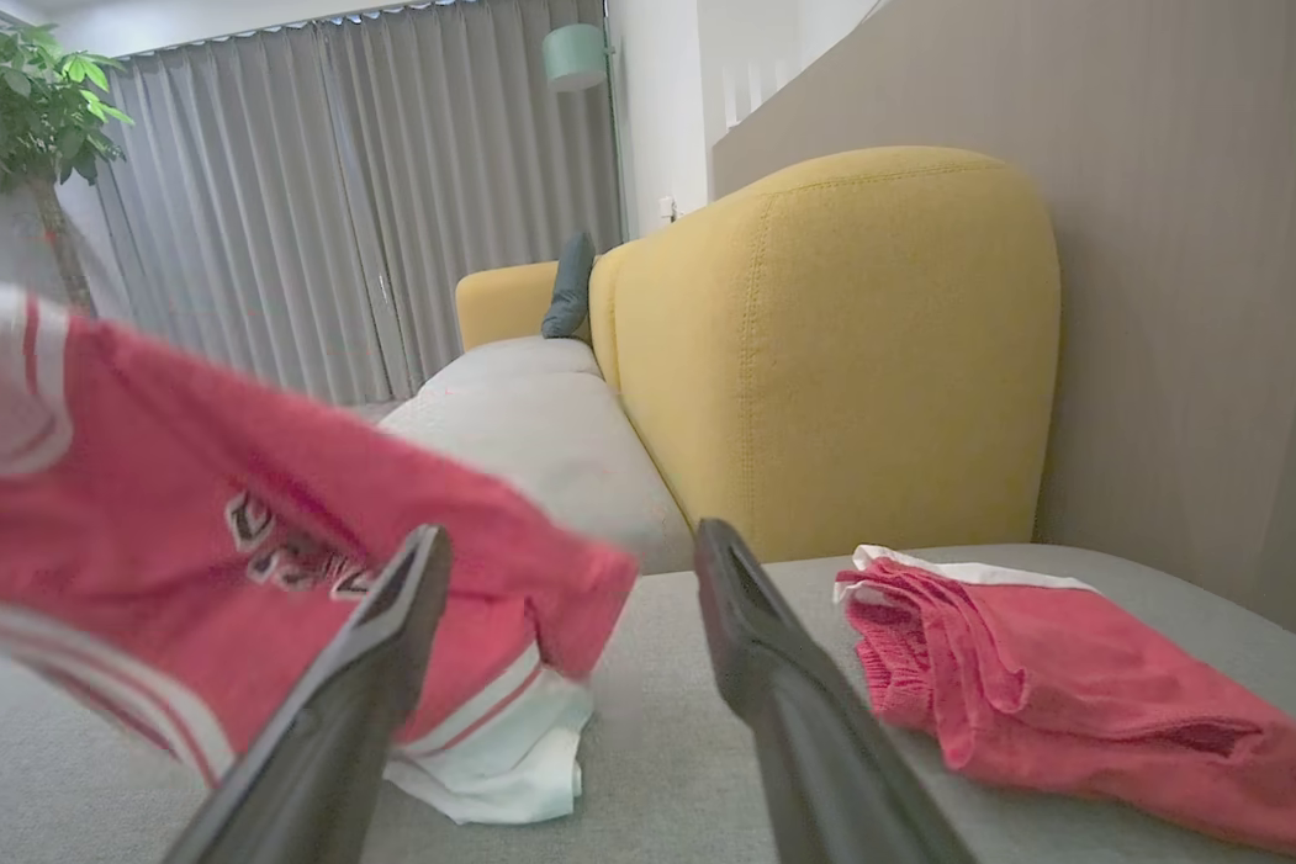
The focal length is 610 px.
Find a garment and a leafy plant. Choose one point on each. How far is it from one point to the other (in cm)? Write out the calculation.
Garment: pixel (181, 544), depth ~ 26.1 cm
Leafy plant: pixel (20, 99), depth ~ 259.6 cm
Offset across the image ~ 292.3 cm
Depth offset = 259.6 - 26.1 = 233.5 cm
Distance = sqrt(offset across the image**2 + depth offset**2) = sqrt(292.3**2 + 233.5**2) = 374.1 cm
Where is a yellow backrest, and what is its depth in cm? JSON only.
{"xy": [847, 346], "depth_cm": 51.7}
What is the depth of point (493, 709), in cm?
26.4
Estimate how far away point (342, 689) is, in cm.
7.6
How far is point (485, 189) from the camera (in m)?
3.487
